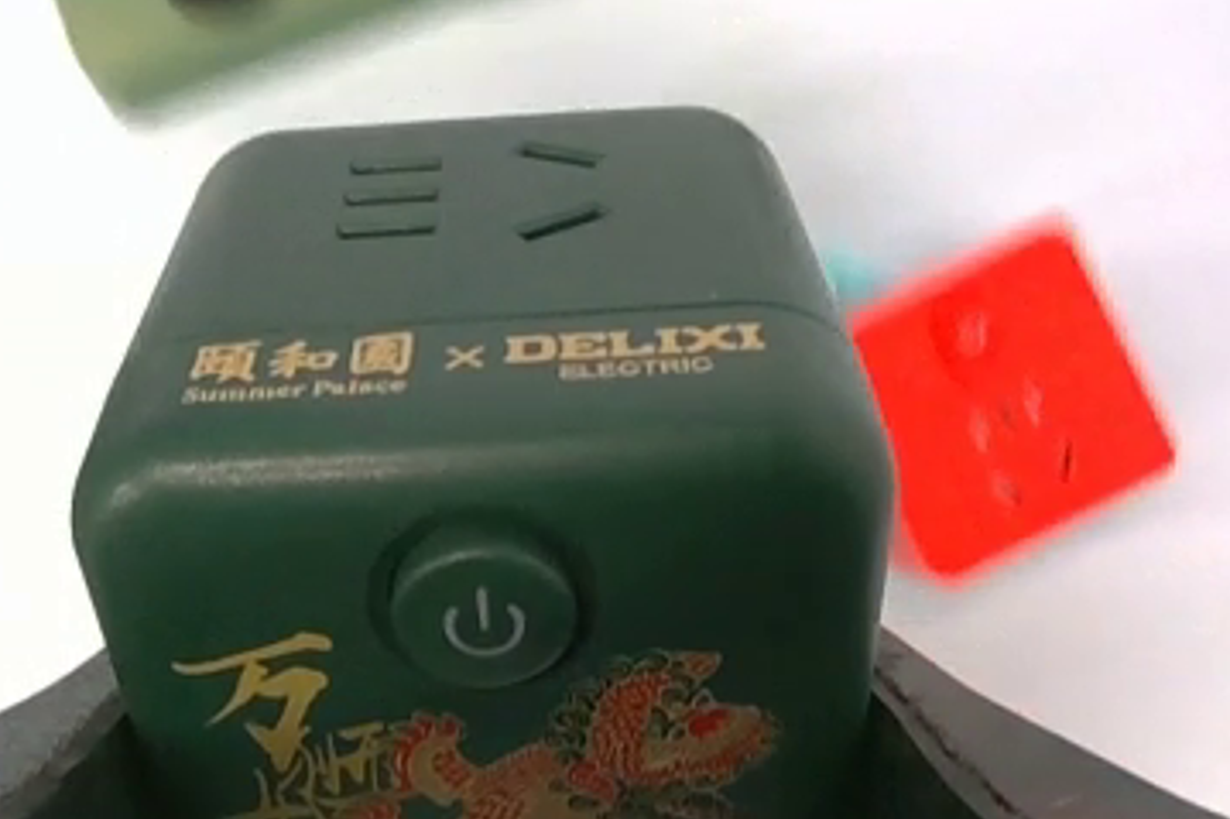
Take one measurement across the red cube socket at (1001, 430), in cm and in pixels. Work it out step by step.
Real size: about 5.9 cm
Opposite edges: (927, 279), (1051, 531)
Size in pixels = sqrt((1051 - 927)^2 + (531 - 279)^2) = 281 px
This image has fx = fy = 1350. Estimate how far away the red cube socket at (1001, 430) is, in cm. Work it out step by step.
Distance = focal length * real size / size in pixels = 1350 * 5.9 / 281 = 28.3 cm
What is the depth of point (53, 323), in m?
0.405
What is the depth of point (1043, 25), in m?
0.381
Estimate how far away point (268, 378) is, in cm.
10.2
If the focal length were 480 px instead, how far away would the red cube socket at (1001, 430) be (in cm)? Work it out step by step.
Distance = focal length * real size / size in pixels = 480 * 5.9 / 281 = 10.1 cm
